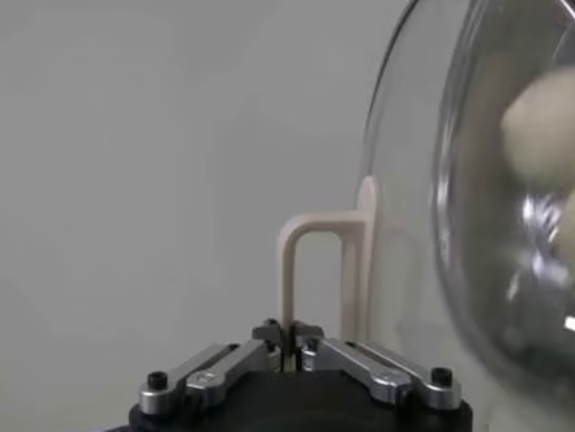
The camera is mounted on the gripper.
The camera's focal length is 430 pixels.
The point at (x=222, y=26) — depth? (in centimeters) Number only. 51.9
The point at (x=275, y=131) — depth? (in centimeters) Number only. 54.0
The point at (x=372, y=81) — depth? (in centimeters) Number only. 53.1
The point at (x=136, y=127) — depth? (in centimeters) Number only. 53.8
